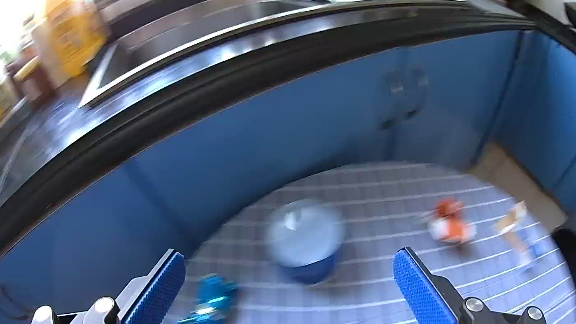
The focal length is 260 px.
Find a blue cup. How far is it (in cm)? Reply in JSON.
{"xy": [306, 242], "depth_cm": 23.4}
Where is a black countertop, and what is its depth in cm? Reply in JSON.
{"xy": [248, 54], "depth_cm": 23.6}
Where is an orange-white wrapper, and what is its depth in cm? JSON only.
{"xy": [450, 225], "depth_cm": 23.7}
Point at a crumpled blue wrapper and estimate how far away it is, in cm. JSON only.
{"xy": [207, 310], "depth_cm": 23.1}
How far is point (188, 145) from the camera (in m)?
0.272
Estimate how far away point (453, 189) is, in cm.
30.1
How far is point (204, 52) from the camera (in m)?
0.249
